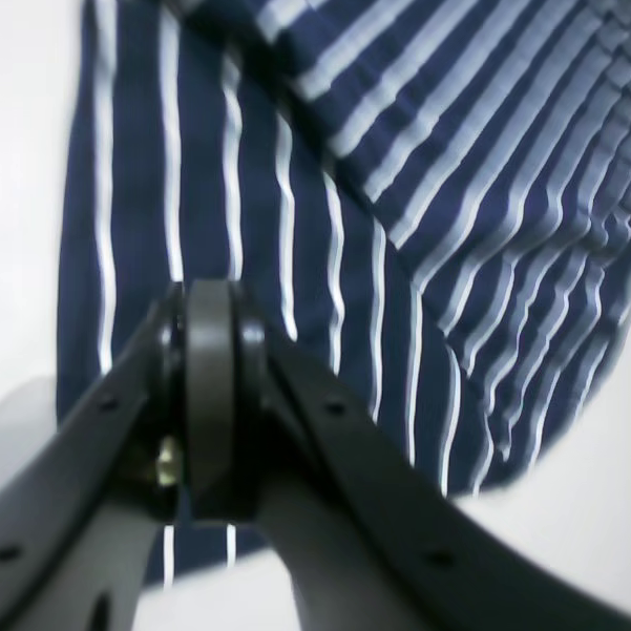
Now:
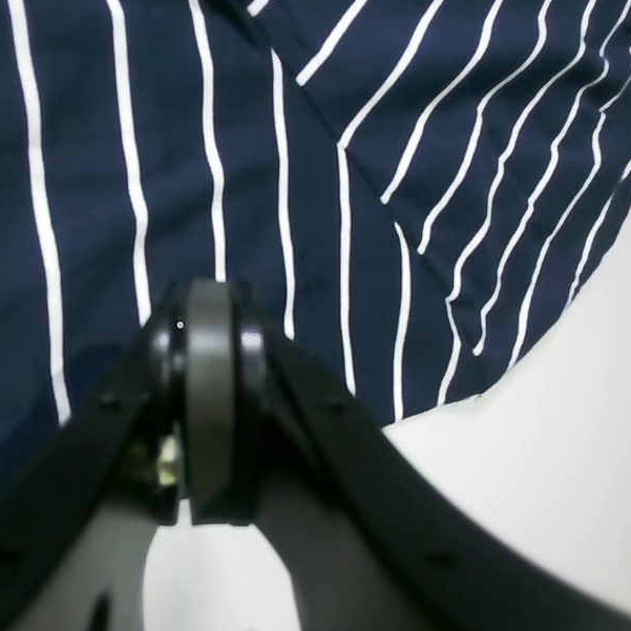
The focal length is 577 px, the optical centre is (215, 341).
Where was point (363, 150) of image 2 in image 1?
[433, 294]
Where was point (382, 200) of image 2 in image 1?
[445, 332]
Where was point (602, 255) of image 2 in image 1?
[602, 384]
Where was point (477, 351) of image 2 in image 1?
[505, 456]
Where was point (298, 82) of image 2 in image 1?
[394, 243]
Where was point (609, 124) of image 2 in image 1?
[607, 280]
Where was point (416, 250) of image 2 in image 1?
[466, 373]
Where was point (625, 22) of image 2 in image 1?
[622, 200]
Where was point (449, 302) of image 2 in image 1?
[487, 415]
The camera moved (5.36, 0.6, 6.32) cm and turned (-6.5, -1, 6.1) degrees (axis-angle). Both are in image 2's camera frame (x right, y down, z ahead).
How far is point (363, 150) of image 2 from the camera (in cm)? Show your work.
Same point in image 1: (433, 294)
Lens distortion: small
Without the rotation = (433, 294) rotated by (6.5, 1, -6.1) degrees = (439, 203)
Shift in x = 439 - 363 = 76 px
Pixels from centre = 439 - 215 = 224 px
Depth = (focal length * move right - pixels from centre * move ahead) / shift = (577 * 5.36 - 224 * 6.32) / 76 = (3092.72 - 1415.68) / 76 = 1677.04 / 76 = 22.1 cm
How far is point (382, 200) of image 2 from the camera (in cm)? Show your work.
Same point in image 1: (445, 332)
Lens distortion: small
Without the rotation = (445, 332) rotated by (6.5, 1, -6.1) degrees = (453, 240)
Shift in x = 453 - 382 = 71 px
Pixels from centre = 453 - 215 = 238 px
Depth = (focal length * move right - pixels from centre * move ahead) / shift = (577 * 5.36 - 238 * 6.32) / 71 = (3092.72 - 1504.16) / 71 = 1588.56 / 71 = 22.4 cm
